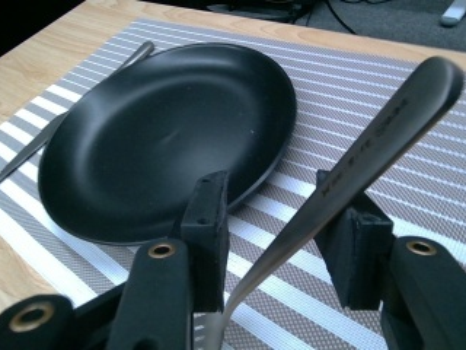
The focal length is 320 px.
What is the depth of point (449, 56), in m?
0.263
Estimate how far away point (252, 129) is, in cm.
24.9
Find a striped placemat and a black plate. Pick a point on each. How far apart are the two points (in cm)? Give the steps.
Striped placemat: at (446, 146), depth ≈ 21.3 cm
Black plate: at (156, 146), depth ≈ 26.3 cm
Gap in the image plane ≈ 21.0 cm
Depth gap = 26.3 - 21.3 = 5.0 cm
Total distance = √(gap in the image plane² + depth gap²) = √(21.0² + 5.0²) = 21.6 cm
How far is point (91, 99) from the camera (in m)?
0.295
